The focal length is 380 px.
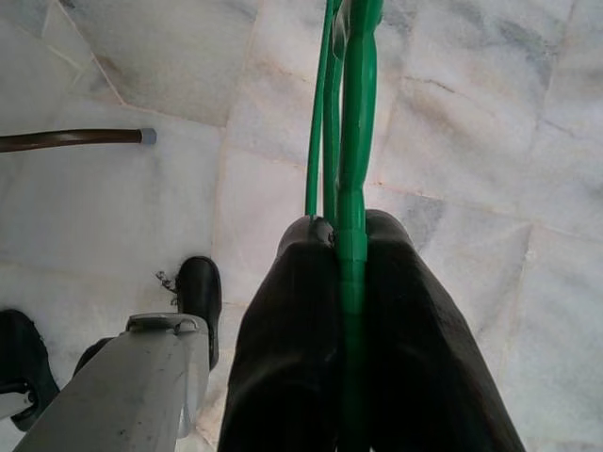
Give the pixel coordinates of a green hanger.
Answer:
(353, 112)

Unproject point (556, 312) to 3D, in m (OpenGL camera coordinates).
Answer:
(0.489, -0.177, -0.732)

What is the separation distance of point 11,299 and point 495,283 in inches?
32.67

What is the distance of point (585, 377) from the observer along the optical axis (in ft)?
2.445

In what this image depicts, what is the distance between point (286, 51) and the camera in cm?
65.0

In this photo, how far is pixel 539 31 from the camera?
2.345ft

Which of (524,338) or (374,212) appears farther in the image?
(524,338)

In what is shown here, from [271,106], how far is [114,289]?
1.312ft

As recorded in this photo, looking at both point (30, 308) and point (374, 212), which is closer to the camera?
point (374, 212)

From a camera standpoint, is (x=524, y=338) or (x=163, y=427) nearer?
(x=163, y=427)

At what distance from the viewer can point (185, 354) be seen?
12.78 inches

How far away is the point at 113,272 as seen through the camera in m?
0.620

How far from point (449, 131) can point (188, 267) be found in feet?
1.698

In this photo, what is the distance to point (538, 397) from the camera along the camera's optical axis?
73.2 cm

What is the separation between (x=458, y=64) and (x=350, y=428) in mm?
761

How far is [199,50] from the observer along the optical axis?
2.075ft

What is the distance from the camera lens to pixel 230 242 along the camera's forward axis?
64.4 cm

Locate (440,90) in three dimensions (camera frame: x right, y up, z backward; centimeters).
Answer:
(24.9, 23.5, -69.0)
